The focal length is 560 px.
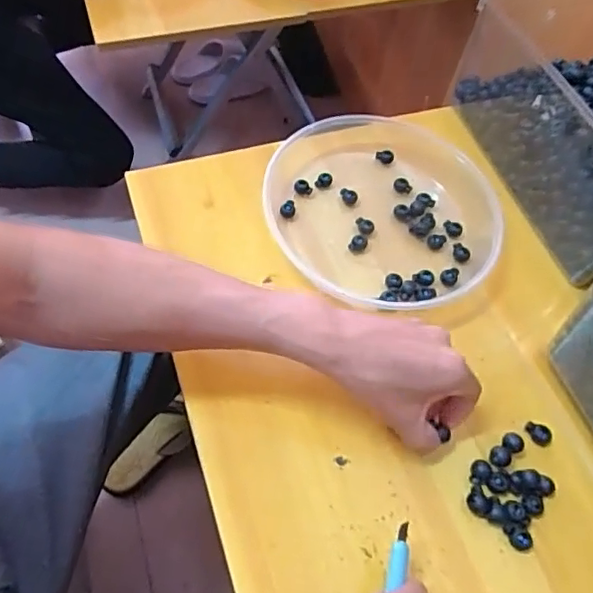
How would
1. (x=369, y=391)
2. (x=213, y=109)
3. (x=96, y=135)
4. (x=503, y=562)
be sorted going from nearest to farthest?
(x=369, y=391) < (x=503, y=562) < (x=96, y=135) < (x=213, y=109)

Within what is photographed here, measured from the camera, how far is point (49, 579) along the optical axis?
494mm

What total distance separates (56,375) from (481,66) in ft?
2.091

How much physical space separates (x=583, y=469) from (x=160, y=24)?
83.1 cm

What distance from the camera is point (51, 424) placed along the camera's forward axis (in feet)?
1.849

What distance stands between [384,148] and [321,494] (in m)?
0.374

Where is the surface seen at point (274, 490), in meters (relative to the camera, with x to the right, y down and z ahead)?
(-0.020, 0.147, 0.458)

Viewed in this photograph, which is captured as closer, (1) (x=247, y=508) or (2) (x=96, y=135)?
(1) (x=247, y=508)

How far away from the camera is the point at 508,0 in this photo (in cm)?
61.3

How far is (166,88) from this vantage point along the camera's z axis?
1363 mm

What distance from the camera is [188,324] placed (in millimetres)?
397

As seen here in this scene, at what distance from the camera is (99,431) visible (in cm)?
57.6

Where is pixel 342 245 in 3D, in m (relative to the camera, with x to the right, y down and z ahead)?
(0.044, -0.053, 0.572)

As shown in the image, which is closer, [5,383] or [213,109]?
[5,383]

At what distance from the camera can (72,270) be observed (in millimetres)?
372

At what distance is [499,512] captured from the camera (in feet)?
1.543

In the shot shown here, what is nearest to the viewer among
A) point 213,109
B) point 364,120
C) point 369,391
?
point 369,391

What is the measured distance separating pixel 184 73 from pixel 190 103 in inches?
3.37

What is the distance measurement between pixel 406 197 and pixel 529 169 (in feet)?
0.408

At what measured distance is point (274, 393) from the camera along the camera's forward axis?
19.47 inches

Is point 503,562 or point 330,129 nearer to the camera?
point 503,562

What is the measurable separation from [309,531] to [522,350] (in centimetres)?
26.2

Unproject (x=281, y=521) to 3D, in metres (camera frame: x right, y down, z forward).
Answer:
(-0.014, 0.166, 0.449)
